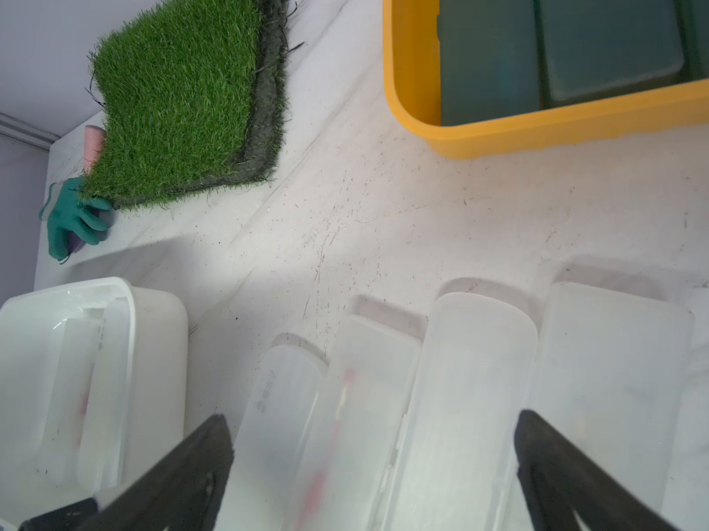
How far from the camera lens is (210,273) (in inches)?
14.54

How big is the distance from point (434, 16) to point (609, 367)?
0.915 ft

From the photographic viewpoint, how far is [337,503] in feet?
0.849

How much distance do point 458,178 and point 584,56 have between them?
0.347 ft

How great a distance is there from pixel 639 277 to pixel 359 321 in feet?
0.667

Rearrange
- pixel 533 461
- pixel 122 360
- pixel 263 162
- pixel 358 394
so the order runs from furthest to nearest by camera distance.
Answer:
pixel 122 360 > pixel 263 162 > pixel 358 394 > pixel 533 461

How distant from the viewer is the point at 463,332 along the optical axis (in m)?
0.229

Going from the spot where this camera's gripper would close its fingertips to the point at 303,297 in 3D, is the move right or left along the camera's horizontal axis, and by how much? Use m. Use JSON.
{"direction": "left", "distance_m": 0.056}

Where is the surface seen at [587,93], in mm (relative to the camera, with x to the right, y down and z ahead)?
(150, -103, 182)

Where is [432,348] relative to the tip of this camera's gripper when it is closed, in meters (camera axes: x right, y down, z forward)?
(0.058, 0.013, 0.143)

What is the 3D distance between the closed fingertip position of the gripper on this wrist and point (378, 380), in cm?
16.6

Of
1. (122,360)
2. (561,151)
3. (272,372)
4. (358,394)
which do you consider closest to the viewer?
(561,151)

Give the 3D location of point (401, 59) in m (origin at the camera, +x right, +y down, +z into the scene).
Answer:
(0.035, -0.141, 0.213)

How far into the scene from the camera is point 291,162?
33.3cm

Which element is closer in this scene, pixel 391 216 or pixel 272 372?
pixel 391 216

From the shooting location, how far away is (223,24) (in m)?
0.364

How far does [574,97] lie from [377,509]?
317 mm

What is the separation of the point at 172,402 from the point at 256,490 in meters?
0.128

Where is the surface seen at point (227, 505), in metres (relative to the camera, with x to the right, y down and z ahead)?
(-0.128, 0.227, 0.313)

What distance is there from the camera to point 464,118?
0.715ft

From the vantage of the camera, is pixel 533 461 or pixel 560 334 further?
pixel 560 334

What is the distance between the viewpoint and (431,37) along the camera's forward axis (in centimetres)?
24.4

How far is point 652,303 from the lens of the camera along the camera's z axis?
16.5 centimetres

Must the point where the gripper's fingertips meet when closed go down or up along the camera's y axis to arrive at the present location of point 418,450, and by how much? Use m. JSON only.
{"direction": "down", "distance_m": 0.086}

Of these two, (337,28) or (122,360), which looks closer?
(337,28)

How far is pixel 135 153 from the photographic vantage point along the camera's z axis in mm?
444

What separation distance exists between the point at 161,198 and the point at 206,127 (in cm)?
11.4
